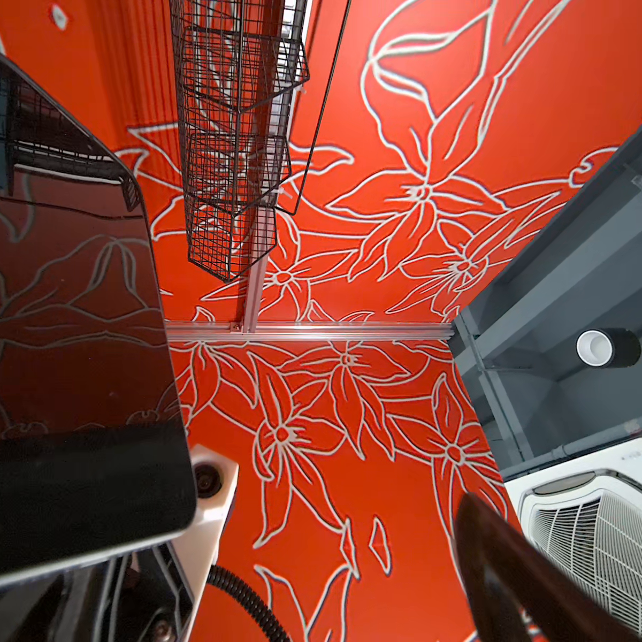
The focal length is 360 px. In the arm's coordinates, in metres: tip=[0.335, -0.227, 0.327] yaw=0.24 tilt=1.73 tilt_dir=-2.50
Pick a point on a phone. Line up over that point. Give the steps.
Phone: at (26, 466)
Spot straight below the gripper: (170, 528)
Offset right in the picture: about 0.012 m, ignoring height (the point only appears left of the landing spot because of the viewpoint)
Offset up in the picture: about -0.023 m, ignoring height (the point only appears above the landing spot because of the viewpoint)
Picture right, in the arm's axes = (cos(yaw), sin(yaw)) = (cos(0.24), sin(0.24)) = (0.971, 0.238)
Picture up, in the arm's axes = (-sin(yaw), cos(yaw)) = (-0.238, 0.971)
Move = offset right * picture right + offset up * picture up = 0.012 * (0.971, 0.238) + (-0.023) * (-0.238, 0.971) = (0.017, -0.019) m
Goal = tip + move = (0.335, -0.227) + (0.017, -0.019) = (0.352, -0.246) m
Length of the move = sqrt(0.017^2 + (-0.019)^2) = 0.025 m
Lined up already (within 0.02 m)? 0.025 >= 0.02, so no
